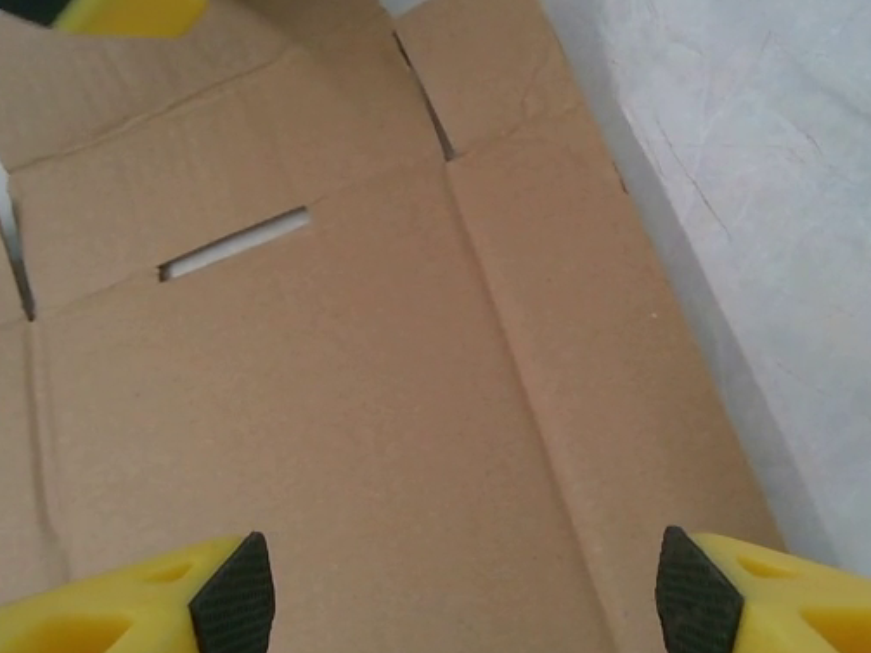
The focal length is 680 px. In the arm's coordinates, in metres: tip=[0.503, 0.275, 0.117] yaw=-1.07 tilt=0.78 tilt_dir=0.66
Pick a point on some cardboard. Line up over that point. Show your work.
Cardboard: at (341, 420)
Spot straight below the gripper: (522, 554)
Error right in the picture: about -0.055 m
Error up in the picture: about 0.041 m
Picture right, in the arm's axes = (cos(yaw), sin(yaw)) = (cos(-1.07), sin(-1.07)) = (0.480, -0.877)
Picture up, in the arm's axes = (-sin(yaw), cos(yaw)) = (0.877, 0.480)
Move = error right * picture right + error up * picture up = -0.055 * (0.480, -0.877) + 0.041 * (0.877, 0.480) = (0.010, 0.068) m
Target = tip + move = (0.503, 0.275) + (0.010, 0.068) = (0.513, 0.343) m
Length of the move = sqrt(0.010^2 + 0.068^2) = 0.069 m
Lined up before the move (within 0.02 m)? 0.069 >= 0.02, so no
